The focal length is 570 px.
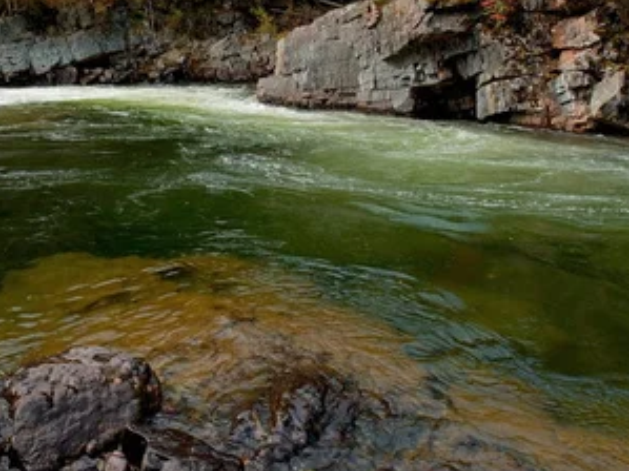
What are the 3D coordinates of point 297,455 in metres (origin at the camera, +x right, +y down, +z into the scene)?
(-0.14, 1.36, 3.63)

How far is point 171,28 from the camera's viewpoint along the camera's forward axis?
27743mm

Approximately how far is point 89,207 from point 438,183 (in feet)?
19.9

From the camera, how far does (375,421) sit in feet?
13.3

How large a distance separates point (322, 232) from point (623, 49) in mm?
11415

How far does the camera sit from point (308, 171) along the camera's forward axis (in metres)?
11.2

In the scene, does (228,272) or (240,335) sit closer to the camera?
(240,335)

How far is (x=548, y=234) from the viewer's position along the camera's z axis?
27.4 feet

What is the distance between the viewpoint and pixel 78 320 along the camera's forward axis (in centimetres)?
501

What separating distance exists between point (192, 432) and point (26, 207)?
5984 millimetres

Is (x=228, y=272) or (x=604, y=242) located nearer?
(x=228, y=272)

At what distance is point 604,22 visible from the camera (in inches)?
619

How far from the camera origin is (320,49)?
19003 mm

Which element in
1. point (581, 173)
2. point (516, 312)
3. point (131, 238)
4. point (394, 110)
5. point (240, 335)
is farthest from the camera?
point (394, 110)

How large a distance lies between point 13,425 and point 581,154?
12698 mm

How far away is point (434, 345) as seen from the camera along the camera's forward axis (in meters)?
5.22

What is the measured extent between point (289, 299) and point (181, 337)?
4.41ft

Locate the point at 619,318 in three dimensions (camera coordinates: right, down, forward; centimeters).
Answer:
(274, 76, 612)

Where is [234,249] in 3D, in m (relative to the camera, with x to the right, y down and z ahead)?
(-1.05, 0.17, 7.14)

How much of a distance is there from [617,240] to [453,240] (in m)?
2.08

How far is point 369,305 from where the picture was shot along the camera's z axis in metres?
5.88

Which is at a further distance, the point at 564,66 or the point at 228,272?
the point at 564,66

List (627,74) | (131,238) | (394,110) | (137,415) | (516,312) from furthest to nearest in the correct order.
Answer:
(394,110), (627,74), (131,238), (516,312), (137,415)
